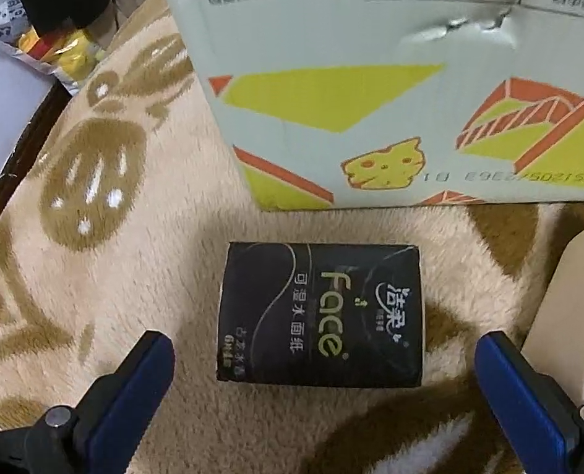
More than 20 inches between the camera and the spot at pixel (85,5)? yep
More than 60 inches between the camera and the spot at pixel (52,101)? nope
More than 10 inches between the camera and the spot at pixel (491,325)? nope
More than 20 inches between the camera and the spot at pixel (75,238)? nope
More than 8 inches between the camera and the spot at pixel (419,463)? nope
More than 2 inches between the camera and the spot at pixel (146,455)? yep
How far is the spot at pixel (523,306) from me, looking through this camera? (in inches) Round it. 5 inches
